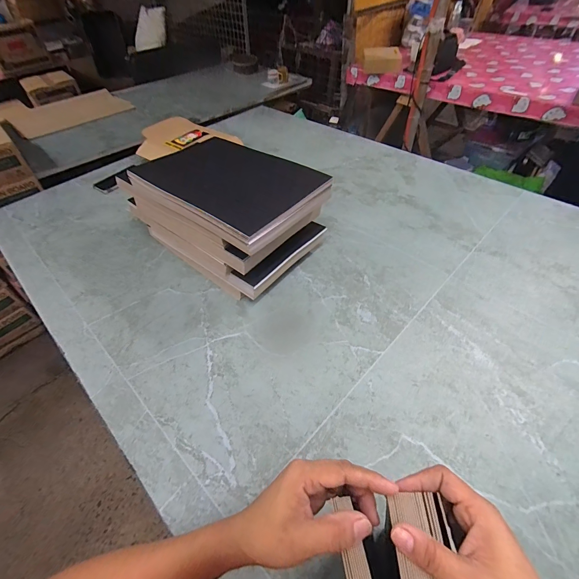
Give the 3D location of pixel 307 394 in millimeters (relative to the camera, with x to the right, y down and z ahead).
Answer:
(32, 191, 568)

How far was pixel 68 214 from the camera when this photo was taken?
1.039 metres

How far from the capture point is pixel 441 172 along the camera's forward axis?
43.31 inches

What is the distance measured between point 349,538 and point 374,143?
1392 mm

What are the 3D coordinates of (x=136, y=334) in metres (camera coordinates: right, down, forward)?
(-0.339, 0.100, 0.696)

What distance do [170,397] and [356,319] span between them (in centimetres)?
40.1

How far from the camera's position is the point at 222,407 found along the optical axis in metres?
0.563

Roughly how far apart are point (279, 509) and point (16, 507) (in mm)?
1757

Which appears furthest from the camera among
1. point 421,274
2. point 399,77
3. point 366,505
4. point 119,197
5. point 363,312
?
point 399,77

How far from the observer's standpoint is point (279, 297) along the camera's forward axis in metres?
0.727

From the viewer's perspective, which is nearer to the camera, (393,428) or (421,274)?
(393,428)

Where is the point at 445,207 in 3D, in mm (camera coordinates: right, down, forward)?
(471, -249, 948)

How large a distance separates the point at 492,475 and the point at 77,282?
96.9 cm

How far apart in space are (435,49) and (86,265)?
82.29 inches

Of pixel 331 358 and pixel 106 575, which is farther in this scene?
pixel 331 358

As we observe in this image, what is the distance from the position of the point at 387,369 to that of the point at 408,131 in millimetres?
1939

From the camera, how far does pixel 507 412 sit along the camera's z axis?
0.532 m

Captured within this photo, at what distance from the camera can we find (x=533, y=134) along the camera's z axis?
80.68 inches

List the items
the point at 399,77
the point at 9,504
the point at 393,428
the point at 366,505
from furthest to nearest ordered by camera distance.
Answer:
1. the point at 399,77
2. the point at 9,504
3. the point at 393,428
4. the point at 366,505

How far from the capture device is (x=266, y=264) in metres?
0.666

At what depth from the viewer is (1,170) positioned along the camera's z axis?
147.9 centimetres

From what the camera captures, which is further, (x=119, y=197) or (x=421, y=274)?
(x=119, y=197)

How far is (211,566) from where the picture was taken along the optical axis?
25.5 cm
